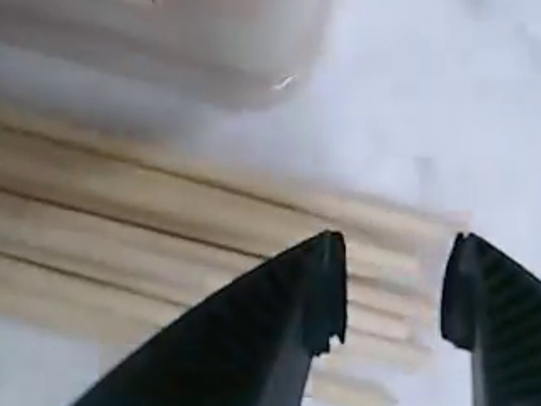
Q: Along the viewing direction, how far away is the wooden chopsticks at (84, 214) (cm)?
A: 17.8 centimetres
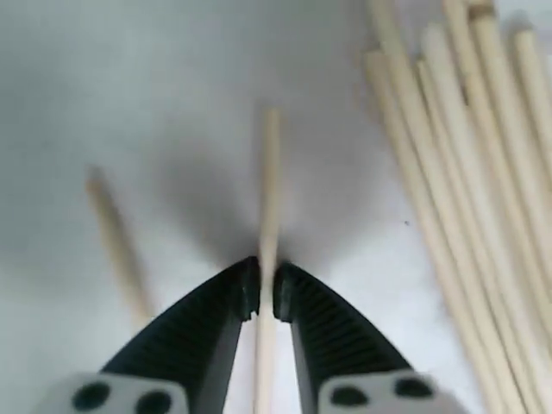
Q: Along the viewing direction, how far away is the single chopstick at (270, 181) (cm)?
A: 13.9 centimetres
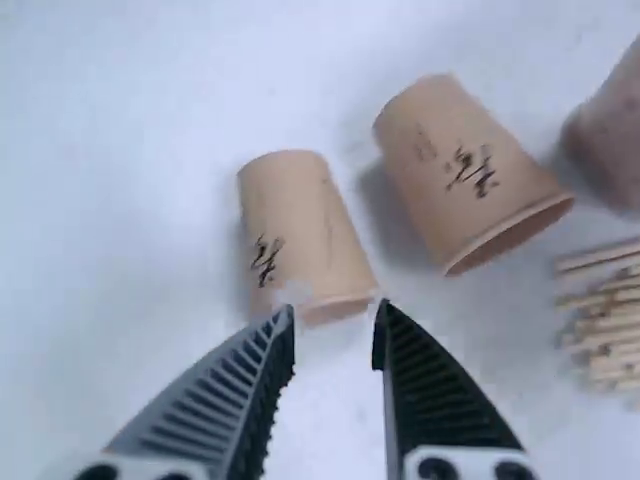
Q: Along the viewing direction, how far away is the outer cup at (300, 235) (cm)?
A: 21.2 centimetres
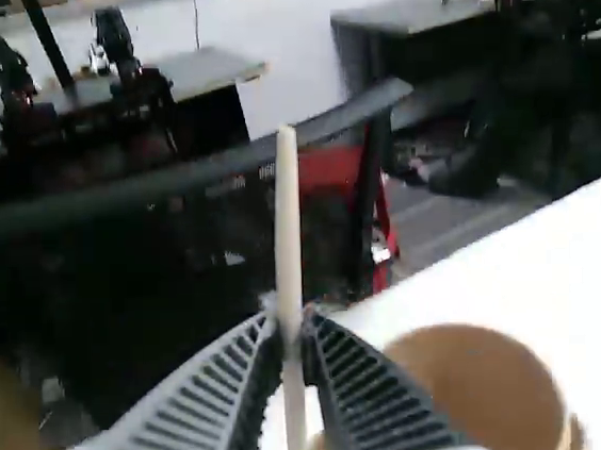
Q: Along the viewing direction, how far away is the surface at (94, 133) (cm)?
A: 116.0 centimetres
